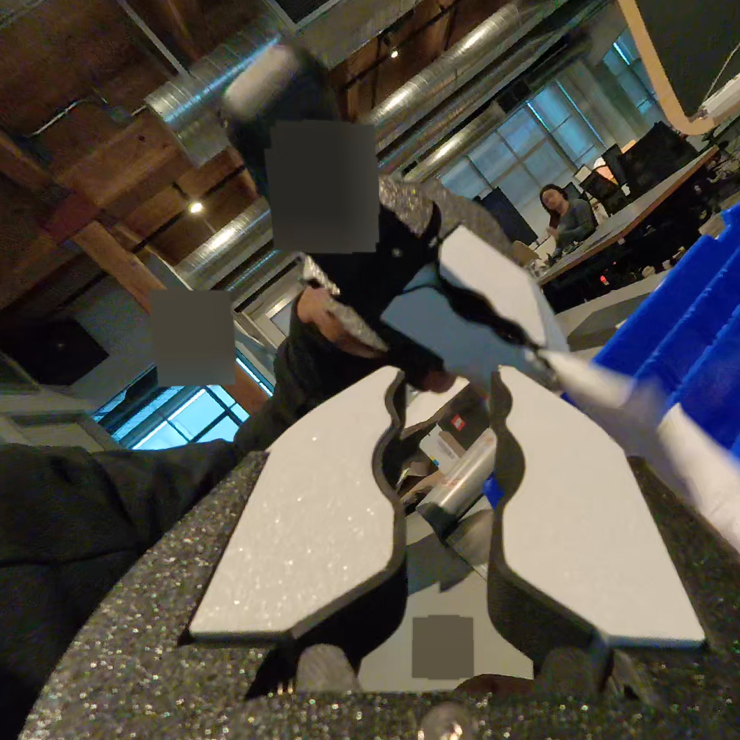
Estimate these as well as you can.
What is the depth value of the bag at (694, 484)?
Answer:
Around 15.2 centimetres
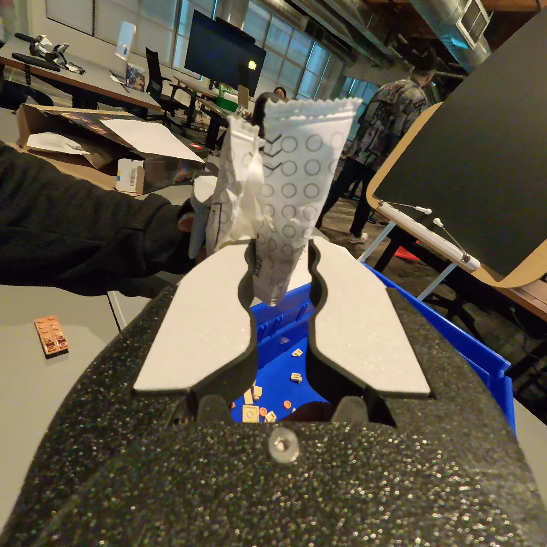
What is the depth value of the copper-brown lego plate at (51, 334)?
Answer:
Around 25.9 centimetres
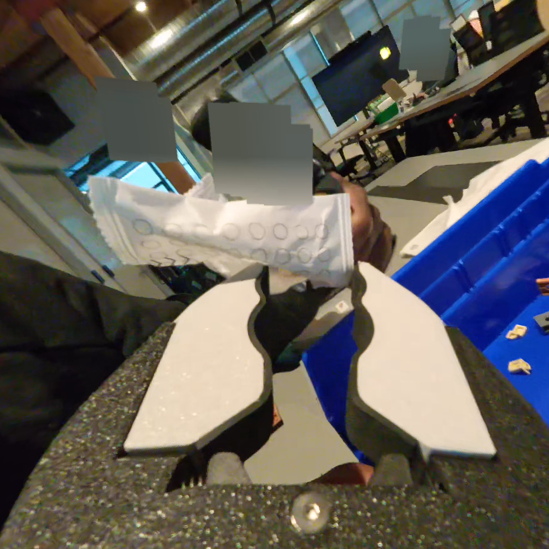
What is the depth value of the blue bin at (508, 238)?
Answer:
Around 24.2 centimetres
